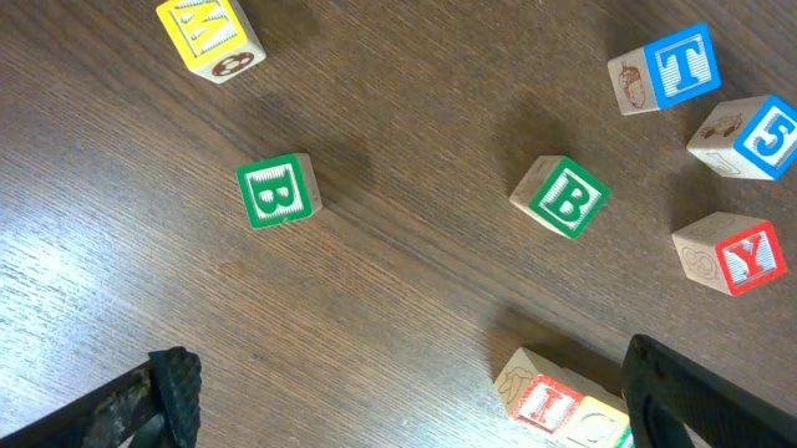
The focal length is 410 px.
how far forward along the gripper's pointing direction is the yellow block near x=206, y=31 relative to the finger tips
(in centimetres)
Something like 12.2 cm.
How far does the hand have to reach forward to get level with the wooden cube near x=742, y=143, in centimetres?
Roughly 11.8 cm.
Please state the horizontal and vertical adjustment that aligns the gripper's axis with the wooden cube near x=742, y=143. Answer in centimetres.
The in-plane displacement from the gripper axis to the wooden cube near x=742, y=143 amounts to 16.4 cm to the right and 2.3 cm up.
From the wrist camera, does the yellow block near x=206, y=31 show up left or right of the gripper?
Left, as far as I can tell.
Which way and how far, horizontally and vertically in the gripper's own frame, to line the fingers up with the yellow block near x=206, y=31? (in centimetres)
The gripper should go 8.3 cm to the left and 7.1 cm up.
